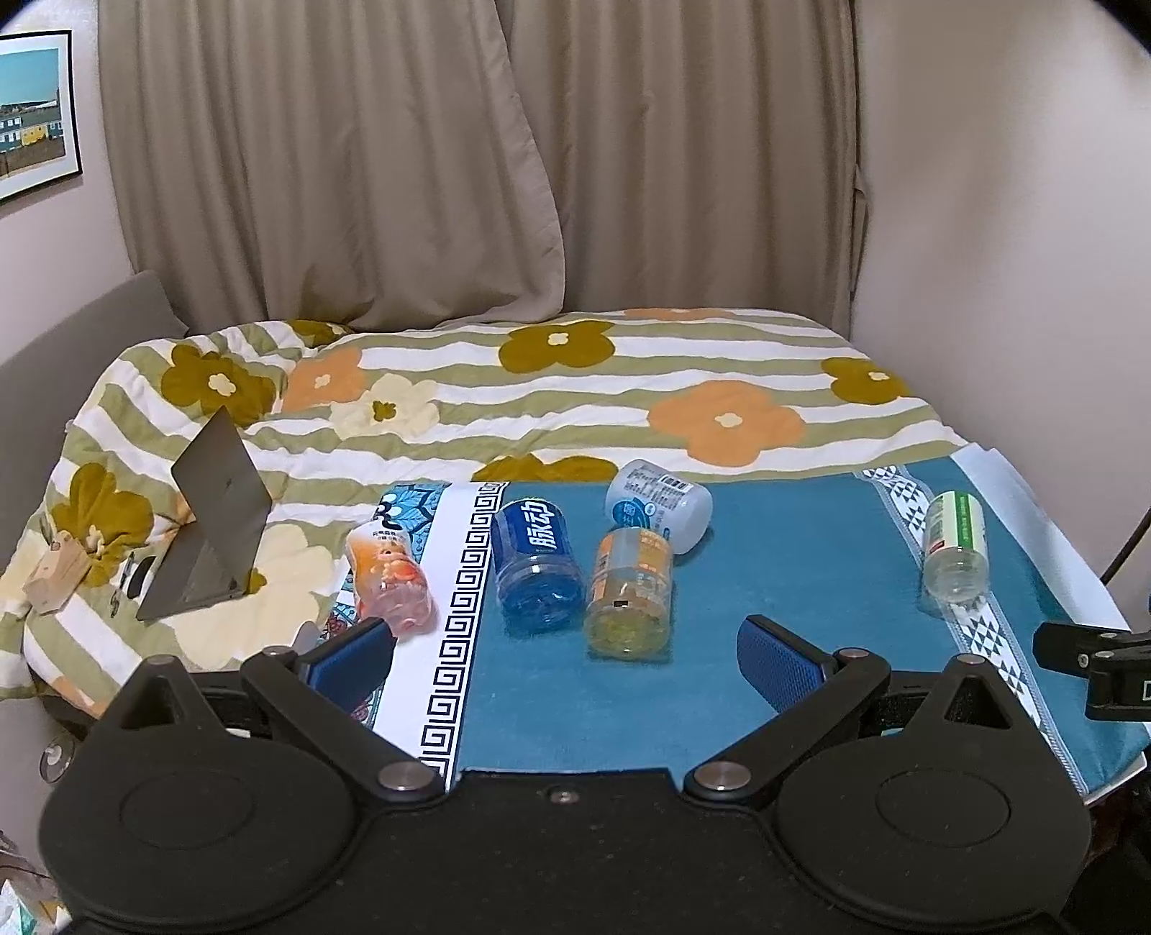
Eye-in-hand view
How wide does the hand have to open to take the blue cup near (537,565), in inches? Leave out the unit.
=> 2.2
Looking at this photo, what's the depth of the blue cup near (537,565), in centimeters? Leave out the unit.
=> 36.6
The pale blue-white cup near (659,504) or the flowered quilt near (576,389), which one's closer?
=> pale blue-white cup
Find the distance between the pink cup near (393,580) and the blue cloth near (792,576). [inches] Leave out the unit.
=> 12.5
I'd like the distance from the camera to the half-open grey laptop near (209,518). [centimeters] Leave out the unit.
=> 61.8
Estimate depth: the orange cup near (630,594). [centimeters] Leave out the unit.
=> 34.4
